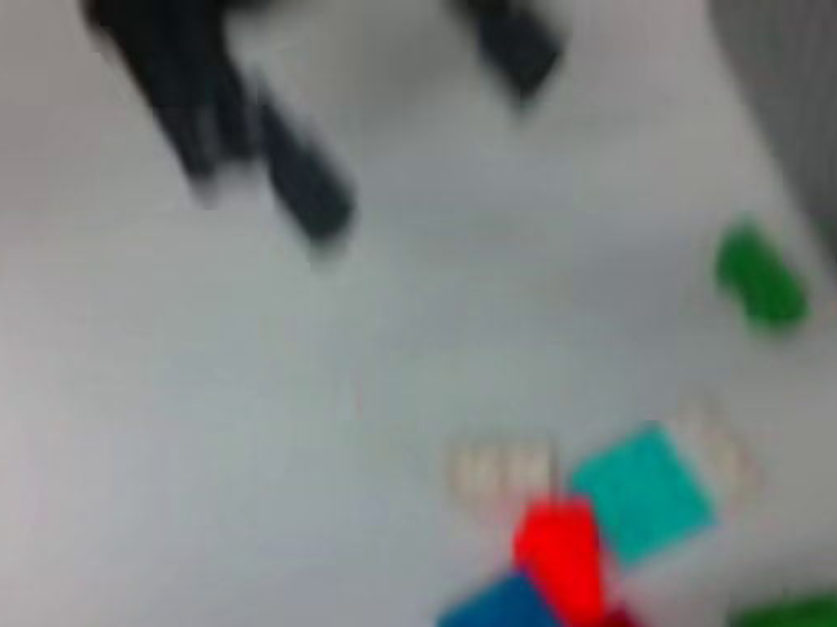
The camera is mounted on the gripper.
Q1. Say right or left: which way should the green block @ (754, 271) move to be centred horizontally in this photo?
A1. left

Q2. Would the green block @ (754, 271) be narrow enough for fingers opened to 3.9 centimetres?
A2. yes

